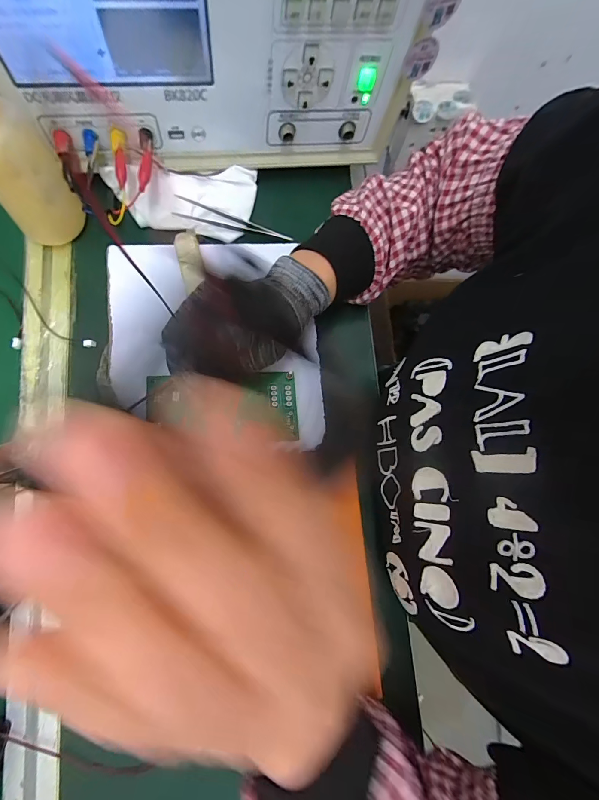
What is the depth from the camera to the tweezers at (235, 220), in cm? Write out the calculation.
Edges: (183, 201), (292, 238)
Physical size across the line of sight: about 11.6 cm
Size in pixels = sqrt((292 - 183)^2 + (238 - 201)^2) = 115 px
Focal length: about 320 px
Depth = focal length * physical size / size in pixels = 320 * 11.6 / 115 = 32.3 cm
